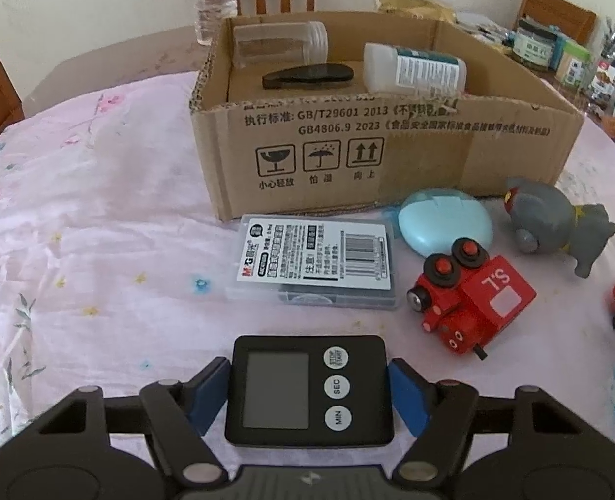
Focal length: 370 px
(1) Estimate the distance from the camera to the surface at [249, 127]. No need to be exact.
Solution: 0.17 m
(2) Estimate the distance from the camera to the surface at [180, 374]. No need to be exact.
Solution: 0.15 m
(3) Estimate the distance from the camera to the surface at [436, 314]. No need to be exact.
Solution: 0.15 m
